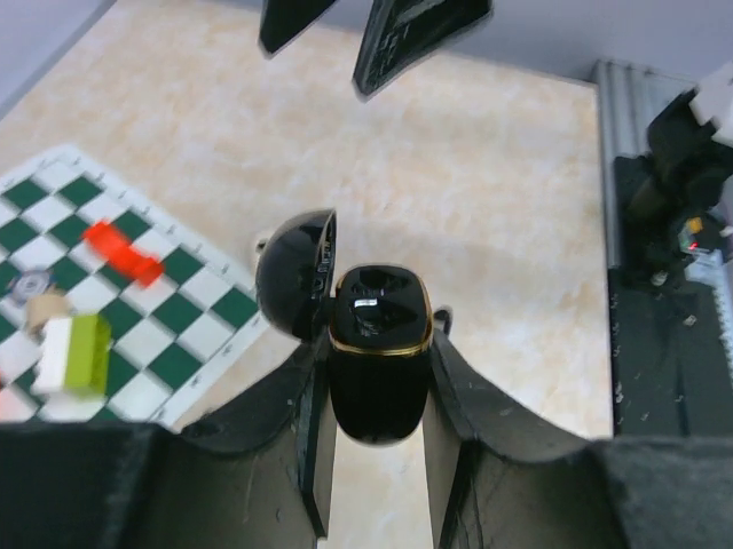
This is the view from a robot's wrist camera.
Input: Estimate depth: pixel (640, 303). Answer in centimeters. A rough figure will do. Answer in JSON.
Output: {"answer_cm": 51}
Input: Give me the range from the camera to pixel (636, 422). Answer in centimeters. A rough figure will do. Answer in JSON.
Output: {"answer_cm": 44}
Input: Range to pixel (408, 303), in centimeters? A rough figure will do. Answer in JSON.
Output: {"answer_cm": 12}
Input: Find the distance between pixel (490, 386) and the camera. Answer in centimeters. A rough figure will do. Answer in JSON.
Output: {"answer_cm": 10}
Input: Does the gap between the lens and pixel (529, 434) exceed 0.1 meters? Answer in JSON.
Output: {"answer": false}
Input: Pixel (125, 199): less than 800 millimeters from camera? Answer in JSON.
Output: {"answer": true}
